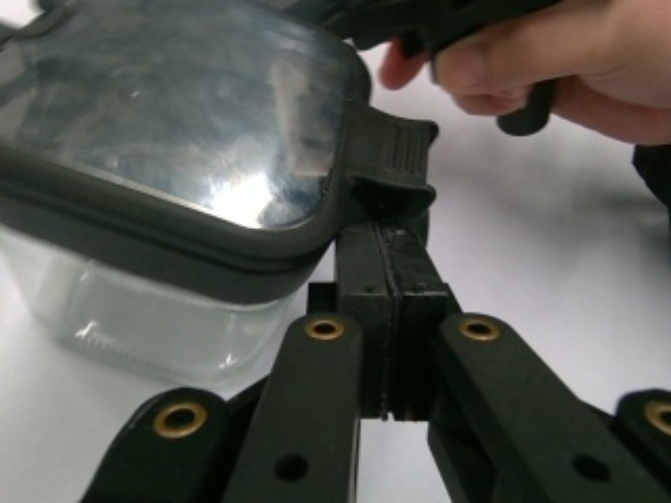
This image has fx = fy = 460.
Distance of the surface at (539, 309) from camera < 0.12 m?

No

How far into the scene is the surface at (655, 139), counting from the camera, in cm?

19.8 cm

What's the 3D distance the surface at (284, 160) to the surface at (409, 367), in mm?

46 mm

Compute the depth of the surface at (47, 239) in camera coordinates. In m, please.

0.082 m

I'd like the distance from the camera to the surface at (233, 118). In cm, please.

9.1 cm

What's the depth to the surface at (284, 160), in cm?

9.1 cm

